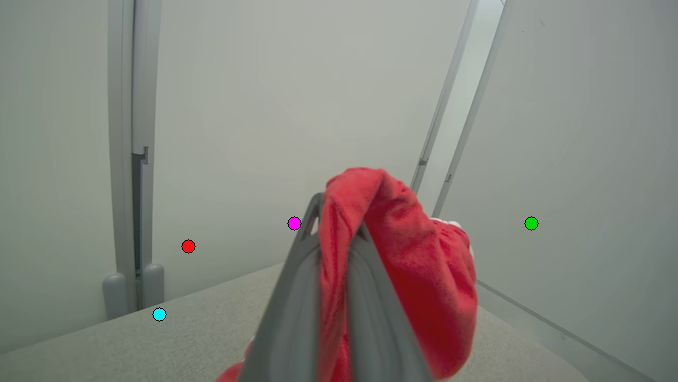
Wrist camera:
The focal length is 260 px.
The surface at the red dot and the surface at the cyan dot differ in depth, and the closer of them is the surface at the cyan dot.
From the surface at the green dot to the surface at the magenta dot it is 31.9 inches.
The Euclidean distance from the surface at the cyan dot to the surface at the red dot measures 12.1 inches.
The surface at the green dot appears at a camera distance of 34.9 inches.
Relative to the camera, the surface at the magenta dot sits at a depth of 32.0 inches.
